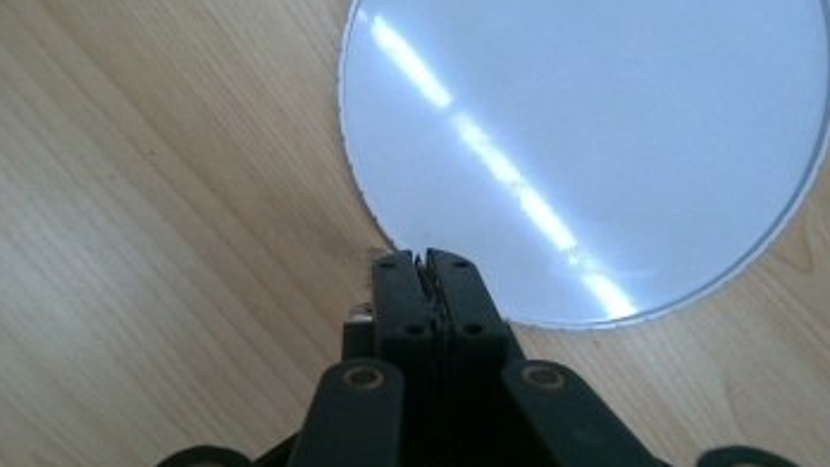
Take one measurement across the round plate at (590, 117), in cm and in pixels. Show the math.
True size ~ 16.5 cm
Opposite edges: (349, 153), (824, 153)
Size in pixels = 824 - 349 = 475 px
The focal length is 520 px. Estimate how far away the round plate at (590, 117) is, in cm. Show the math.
Depth = focal length * true size / size in pixels = 520 * 16.5 / 475 = 18.1 cm
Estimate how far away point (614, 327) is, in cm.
19.8
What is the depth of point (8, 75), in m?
0.198
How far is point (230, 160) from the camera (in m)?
0.197
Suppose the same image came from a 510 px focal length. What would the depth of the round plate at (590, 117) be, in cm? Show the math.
Depth = focal length * true size / size in pixels = 510 * 16.5 / 475 = 17.7 cm
